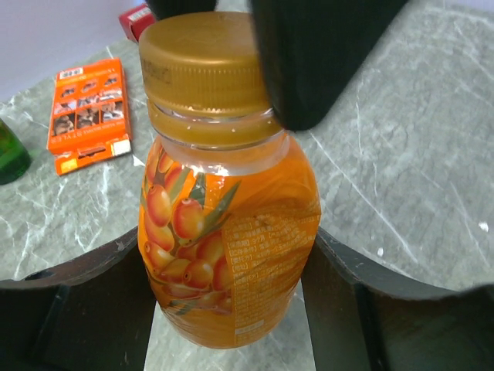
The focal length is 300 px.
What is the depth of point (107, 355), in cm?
8.3
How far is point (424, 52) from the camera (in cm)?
46.2
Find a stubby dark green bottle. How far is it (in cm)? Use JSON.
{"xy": [14, 156], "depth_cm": 37.1}
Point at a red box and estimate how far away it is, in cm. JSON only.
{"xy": [134, 21], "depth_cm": 51.8}
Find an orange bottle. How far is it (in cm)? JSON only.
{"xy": [230, 212], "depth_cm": 8.1}
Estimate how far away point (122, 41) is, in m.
0.559
